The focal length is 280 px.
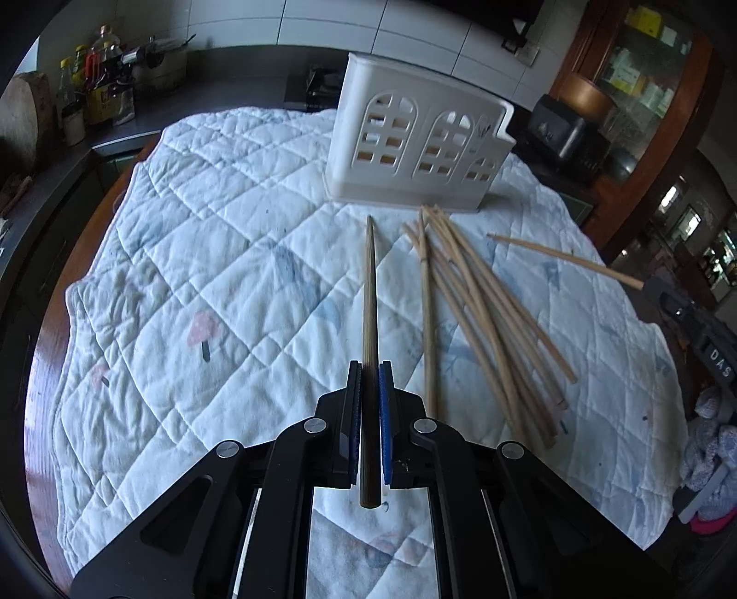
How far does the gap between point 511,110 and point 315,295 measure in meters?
0.30

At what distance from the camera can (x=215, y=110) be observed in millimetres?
435

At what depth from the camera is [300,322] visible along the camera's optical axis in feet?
0.60

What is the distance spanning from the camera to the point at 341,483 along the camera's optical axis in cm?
6.2

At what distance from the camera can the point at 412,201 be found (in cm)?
28.6

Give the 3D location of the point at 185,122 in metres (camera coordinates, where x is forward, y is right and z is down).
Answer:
(0.336, -0.317, -0.299)

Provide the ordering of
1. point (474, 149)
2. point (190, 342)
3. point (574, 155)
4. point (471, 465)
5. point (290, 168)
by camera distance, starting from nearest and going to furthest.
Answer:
point (471, 465)
point (190, 342)
point (474, 149)
point (290, 168)
point (574, 155)

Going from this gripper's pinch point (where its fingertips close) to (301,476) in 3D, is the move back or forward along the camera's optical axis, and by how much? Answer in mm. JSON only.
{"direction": "back", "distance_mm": 78}

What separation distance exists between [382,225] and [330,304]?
0.11 m

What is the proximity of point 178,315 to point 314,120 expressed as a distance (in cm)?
39.2

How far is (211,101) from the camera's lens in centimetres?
46.8

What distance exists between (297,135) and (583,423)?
48.5 centimetres

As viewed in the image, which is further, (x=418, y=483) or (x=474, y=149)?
(x=474, y=149)

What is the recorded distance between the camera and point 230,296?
0.18 m

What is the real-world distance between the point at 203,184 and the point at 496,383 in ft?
1.08

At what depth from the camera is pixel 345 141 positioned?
0.22m

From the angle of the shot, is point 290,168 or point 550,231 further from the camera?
point 550,231

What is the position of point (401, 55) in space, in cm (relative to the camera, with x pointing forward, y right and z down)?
(73.1, 10.6, -86.4)

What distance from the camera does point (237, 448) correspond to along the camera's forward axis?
6.1cm

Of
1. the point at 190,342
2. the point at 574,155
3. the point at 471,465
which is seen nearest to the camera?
the point at 471,465

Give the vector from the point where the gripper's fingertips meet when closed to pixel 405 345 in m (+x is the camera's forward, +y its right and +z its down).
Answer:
(0.060, 0.023, -0.002)

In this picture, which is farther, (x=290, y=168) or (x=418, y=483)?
(x=290, y=168)

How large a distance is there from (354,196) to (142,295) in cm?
21.2

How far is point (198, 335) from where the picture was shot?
15.8 centimetres

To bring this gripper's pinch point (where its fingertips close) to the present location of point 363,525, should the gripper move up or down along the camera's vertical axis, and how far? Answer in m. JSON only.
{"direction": "down", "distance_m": 0.087}

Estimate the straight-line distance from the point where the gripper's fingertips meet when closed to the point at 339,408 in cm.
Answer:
4.6

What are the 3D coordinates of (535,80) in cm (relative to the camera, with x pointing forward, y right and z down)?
(82.2, 73.1, -96.7)
